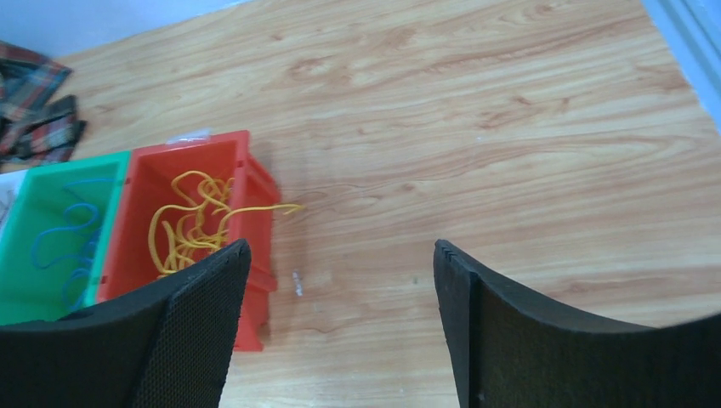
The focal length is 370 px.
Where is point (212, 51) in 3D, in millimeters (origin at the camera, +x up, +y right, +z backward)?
(203, -194, -490)

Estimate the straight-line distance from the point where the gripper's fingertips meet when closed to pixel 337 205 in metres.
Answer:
0.209

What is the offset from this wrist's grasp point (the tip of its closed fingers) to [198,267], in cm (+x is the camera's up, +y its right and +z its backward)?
(0.0, -4.2, 4.0)

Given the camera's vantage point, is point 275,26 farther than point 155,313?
Yes

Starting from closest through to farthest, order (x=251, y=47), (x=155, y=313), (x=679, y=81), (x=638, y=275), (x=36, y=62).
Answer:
(x=155, y=313) → (x=638, y=275) → (x=679, y=81) → (x=251, y=47) → (x=36, y=62)

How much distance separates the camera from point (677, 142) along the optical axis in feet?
1.002

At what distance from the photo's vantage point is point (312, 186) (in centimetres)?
37.2

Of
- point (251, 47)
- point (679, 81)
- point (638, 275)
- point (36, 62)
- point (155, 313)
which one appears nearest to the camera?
point (155, 313)

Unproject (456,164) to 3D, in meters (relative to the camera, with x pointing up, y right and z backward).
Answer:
(0.035, 0.093, -0.345)

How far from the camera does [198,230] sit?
350 mm

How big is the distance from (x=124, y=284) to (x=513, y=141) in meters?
0.363

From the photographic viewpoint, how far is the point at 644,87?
331 mm

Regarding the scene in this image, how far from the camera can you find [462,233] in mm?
318

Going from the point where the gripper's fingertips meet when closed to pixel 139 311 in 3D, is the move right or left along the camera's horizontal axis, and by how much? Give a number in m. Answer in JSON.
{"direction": "left", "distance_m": 0.039}

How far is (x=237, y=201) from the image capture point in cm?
29.1

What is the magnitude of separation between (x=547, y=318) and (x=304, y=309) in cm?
27.5

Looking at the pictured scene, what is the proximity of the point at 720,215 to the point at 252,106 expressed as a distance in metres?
0.449

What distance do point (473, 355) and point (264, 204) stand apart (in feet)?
0.899

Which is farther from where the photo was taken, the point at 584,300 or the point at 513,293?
the point at 584,300

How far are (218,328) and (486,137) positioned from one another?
1.003 ft

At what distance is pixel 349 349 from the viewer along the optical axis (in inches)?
11.88

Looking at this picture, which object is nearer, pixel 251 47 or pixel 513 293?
pixel 513 293

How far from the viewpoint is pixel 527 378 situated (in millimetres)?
68

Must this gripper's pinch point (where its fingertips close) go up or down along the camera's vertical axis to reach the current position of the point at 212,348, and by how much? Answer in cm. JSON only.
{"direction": "down", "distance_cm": 2.4}

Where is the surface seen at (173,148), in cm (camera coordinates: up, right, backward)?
(4.8, -16.6, -32.9)

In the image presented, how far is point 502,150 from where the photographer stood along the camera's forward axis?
13.37 inches

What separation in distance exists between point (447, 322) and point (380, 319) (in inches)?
7.49
